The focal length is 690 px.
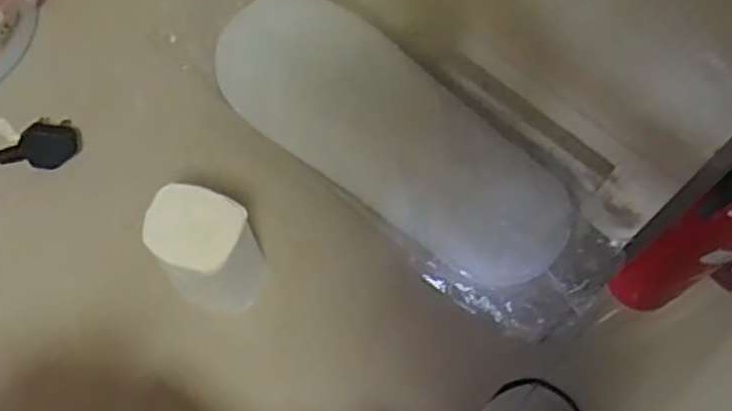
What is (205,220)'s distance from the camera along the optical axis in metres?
0.36

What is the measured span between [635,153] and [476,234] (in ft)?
0.36

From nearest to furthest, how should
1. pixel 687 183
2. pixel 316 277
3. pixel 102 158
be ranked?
pixel 687 183
pixel 316 277
pixel 102 158

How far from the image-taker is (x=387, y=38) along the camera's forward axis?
1.589 ft

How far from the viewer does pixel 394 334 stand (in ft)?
1.42

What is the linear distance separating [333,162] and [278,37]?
0.10 meters

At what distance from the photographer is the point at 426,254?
438mm

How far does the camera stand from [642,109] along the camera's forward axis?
1.317ft

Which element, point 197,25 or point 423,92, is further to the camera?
point 197,25

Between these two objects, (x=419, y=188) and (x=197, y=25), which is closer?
(x=419, y=188)

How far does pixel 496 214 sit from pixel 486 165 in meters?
0.03

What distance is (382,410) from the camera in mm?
419

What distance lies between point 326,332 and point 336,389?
36 millimetres

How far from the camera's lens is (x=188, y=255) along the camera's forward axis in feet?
1.18

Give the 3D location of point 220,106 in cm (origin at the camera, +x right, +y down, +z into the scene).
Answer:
(-10.5, -7.1, 49.5)

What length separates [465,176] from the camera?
43.9cm

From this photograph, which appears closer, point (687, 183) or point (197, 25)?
point (687, 183)

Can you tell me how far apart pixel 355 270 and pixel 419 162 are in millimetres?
82

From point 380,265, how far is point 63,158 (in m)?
0.23

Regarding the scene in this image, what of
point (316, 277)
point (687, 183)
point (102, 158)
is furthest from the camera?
point (102, 158)

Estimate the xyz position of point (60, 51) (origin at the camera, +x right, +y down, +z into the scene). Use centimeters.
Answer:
(-23.7, -11.9, 52.8)

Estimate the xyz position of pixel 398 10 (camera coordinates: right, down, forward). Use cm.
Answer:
(2.3, -13.9, 49.0)

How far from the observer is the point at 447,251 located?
0.43 m
